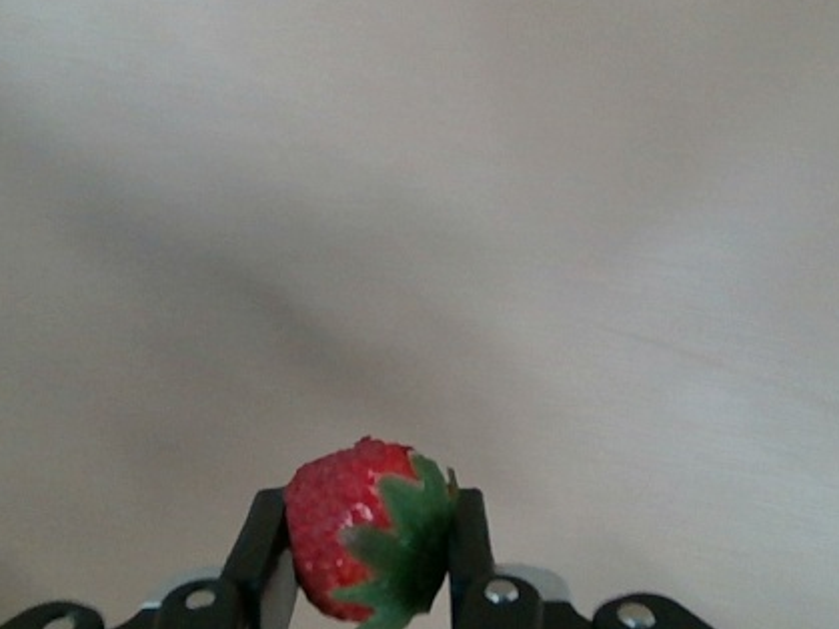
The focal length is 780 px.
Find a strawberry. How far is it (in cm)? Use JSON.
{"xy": [369, 505], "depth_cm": 13.0}
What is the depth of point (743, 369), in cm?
25.9
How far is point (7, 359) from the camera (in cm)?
28.4
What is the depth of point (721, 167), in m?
0.264
